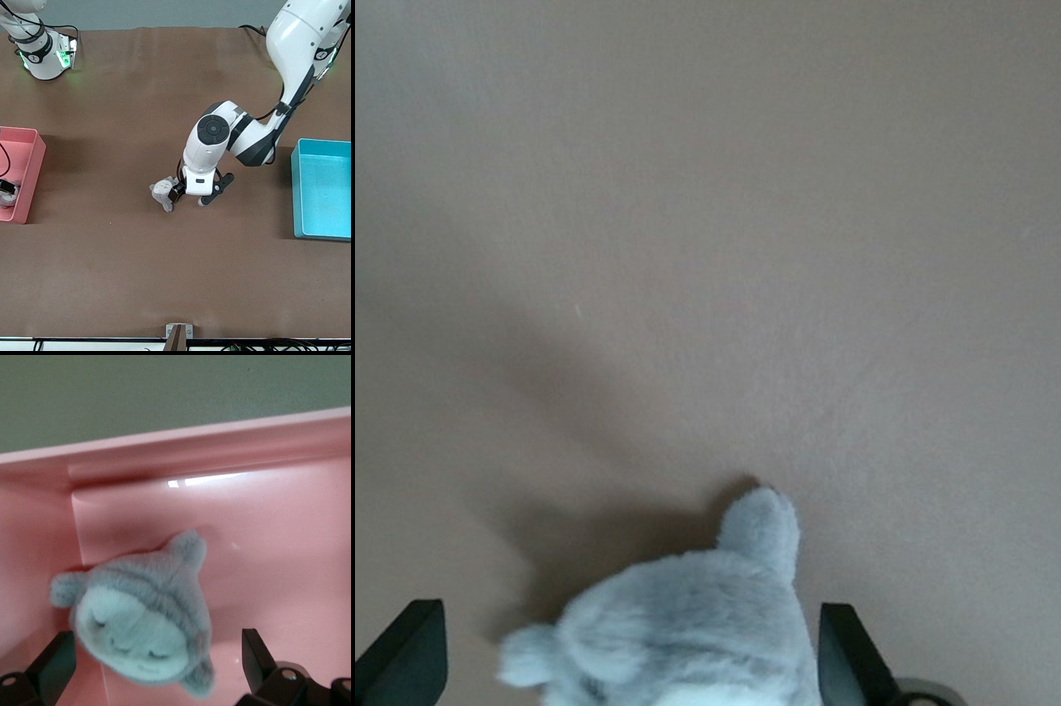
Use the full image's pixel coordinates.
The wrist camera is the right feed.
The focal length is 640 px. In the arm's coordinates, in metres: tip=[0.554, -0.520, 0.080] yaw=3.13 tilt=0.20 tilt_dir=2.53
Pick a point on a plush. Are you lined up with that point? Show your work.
Plush: pixel (684, 656)
Where the gripper would land: (609, 522)
Gap right in the image ≈ 0.017 m
Gap up in the image ≈ -0.021 m
Image right, in the arm's axes = (cos(yaw), sin(yaw)) = (cos(3.13), sin(3.13)) = (-1.000, 0.012)
Image up, in the arm's axes = (-sin(yaw), cos(yaw)) = (-0.012, -1.000)
Move = gap right · image right + gap up · image up = 0.017 · (-1.000, 0.012) + (-0.021) · (-0.012, -1.000) = (-0.017, 0.021) m
Goal = tip + move = (0.554, -0.520) + (-0.017, 0.021) = (0.537, -0.499) m
Distance to move = √((-0.017)² + 0.021²) = 0.027 m
Lined up (within 0.02 m)? 0.027 ≥ 0.02, so no
